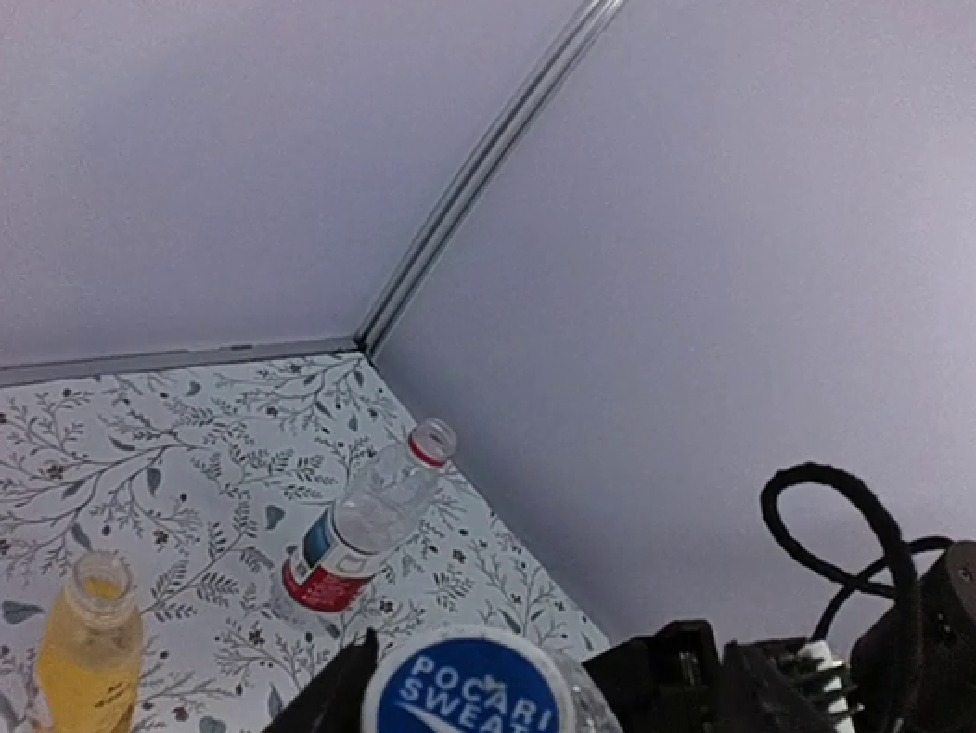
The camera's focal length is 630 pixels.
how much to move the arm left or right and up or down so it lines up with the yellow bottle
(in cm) 19.0 left; 10.7 down
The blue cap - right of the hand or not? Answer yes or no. No.
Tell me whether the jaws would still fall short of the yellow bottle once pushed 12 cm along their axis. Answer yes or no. No.
